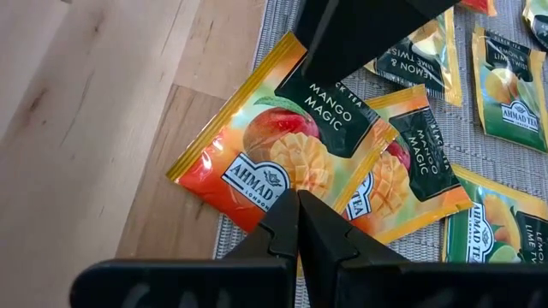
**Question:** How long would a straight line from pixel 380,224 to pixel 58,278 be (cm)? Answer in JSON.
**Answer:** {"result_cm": 11.7}

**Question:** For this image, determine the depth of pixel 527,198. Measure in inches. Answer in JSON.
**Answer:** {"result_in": 6.3}

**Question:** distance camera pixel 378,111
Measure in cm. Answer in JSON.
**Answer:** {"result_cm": 13.2}

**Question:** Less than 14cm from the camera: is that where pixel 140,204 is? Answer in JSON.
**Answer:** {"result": true}

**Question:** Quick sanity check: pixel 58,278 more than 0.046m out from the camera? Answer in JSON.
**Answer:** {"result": true}

